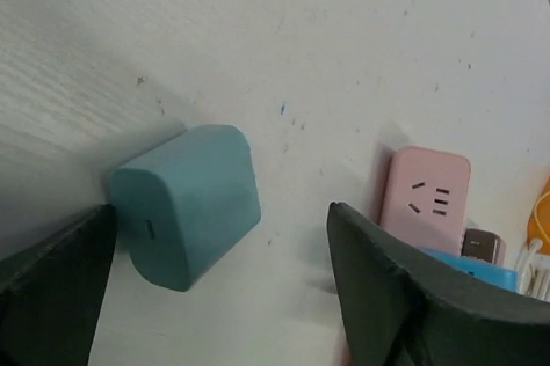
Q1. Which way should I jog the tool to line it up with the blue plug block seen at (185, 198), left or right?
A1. To grasp the blue plug block seen at (185, 198), the jaws have to slide left.

